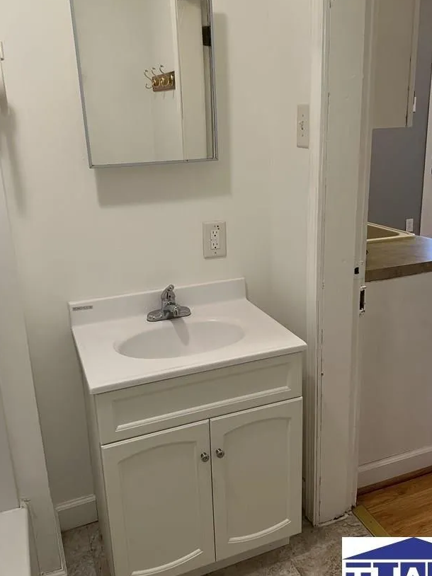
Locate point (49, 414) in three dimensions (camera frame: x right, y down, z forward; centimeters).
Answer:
(-58, 44, 189)

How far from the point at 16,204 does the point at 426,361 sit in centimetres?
156

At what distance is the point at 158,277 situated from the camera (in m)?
1.90

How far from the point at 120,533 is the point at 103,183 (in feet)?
3.45

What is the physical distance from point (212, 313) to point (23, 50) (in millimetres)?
1009

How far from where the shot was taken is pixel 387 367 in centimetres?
197

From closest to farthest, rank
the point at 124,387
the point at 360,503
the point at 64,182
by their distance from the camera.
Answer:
the point at 124,387 → the point at 64,182 → the point at 360,503

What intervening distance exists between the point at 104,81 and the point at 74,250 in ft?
1.78

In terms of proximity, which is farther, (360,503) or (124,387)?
(360,503)

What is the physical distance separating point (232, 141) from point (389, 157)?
304cm

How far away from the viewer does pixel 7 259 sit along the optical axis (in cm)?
144

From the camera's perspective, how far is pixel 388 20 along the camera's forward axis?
163cm

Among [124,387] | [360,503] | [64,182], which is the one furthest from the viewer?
[360,503]

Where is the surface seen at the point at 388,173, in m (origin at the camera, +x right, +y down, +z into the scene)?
(1.47, -0.98, 4.51)

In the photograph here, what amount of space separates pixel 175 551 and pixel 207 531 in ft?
0.36

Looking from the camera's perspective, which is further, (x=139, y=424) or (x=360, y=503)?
(x=360, y=503)

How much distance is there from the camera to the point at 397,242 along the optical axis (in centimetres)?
225

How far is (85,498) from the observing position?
2.01 metres

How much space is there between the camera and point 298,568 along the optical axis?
178cm

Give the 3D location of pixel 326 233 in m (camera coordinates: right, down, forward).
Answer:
(0.34, -0.17, 1.66)

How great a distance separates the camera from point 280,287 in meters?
1.98

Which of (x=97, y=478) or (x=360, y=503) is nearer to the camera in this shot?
(x=97, y=478)

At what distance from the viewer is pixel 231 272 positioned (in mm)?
1994
